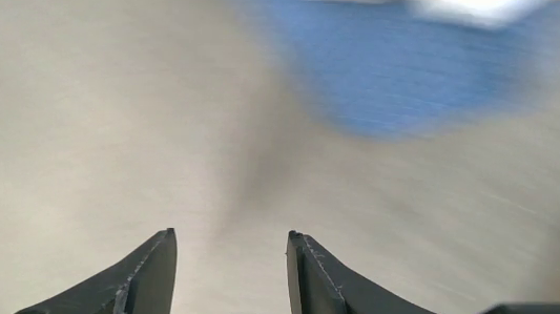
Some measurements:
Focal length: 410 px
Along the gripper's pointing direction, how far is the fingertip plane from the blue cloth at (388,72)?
Roughly 11.4 centimetres.
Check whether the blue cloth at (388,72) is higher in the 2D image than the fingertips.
Yes.
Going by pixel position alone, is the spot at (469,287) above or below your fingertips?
Below.
